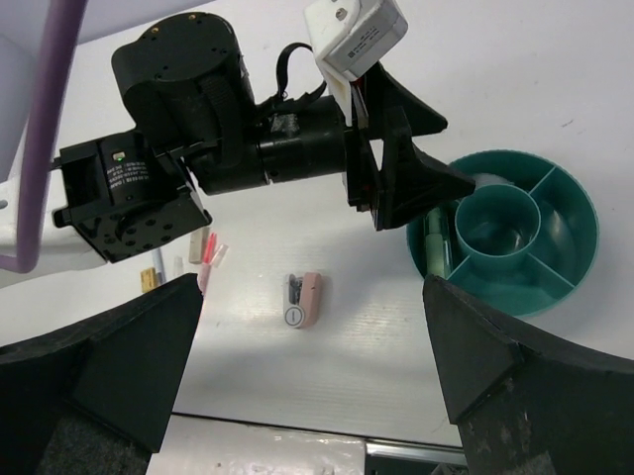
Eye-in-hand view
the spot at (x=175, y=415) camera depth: 18.9 in.
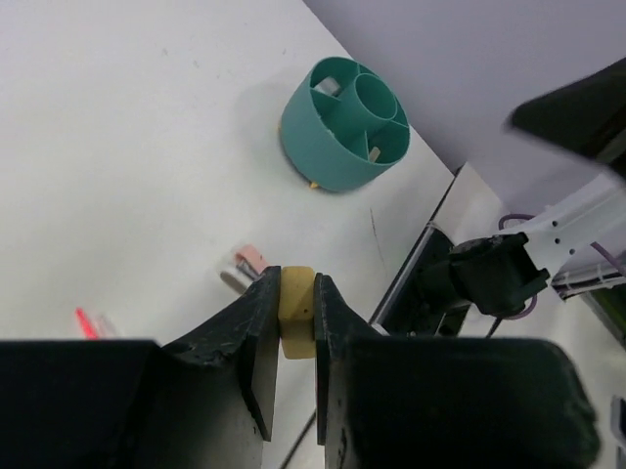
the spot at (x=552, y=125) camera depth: 7.5 in.
